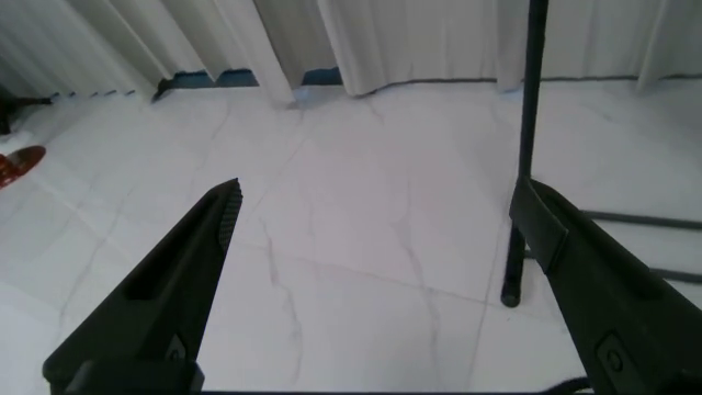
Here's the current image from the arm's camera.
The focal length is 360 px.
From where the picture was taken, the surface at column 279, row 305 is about 98.3 cm away.
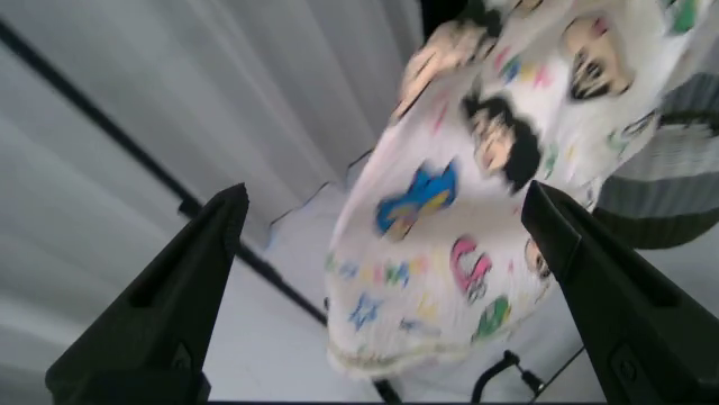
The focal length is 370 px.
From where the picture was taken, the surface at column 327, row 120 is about 149.3 cm away.
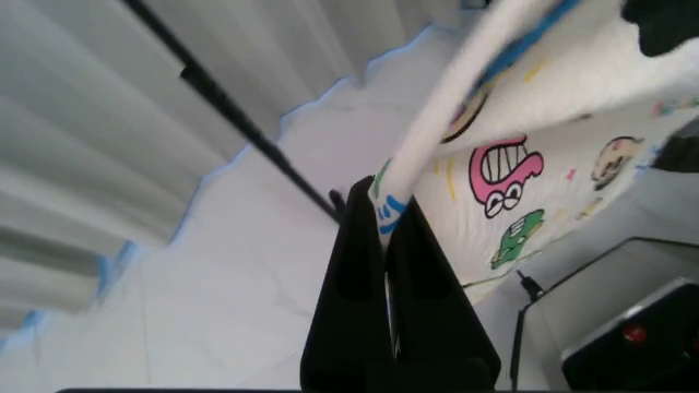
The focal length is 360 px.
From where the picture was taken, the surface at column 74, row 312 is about 139.9 cm away.
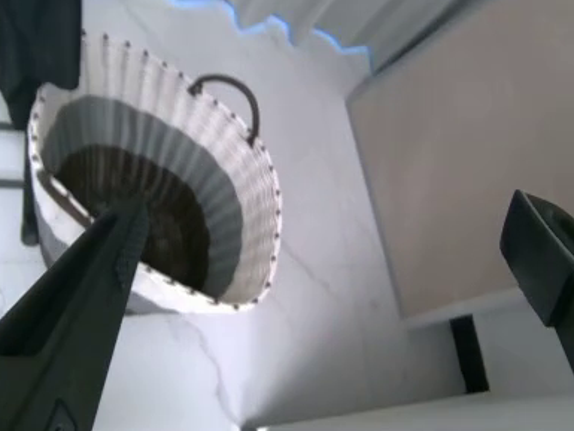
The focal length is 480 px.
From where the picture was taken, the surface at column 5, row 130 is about 112.0 cm away.
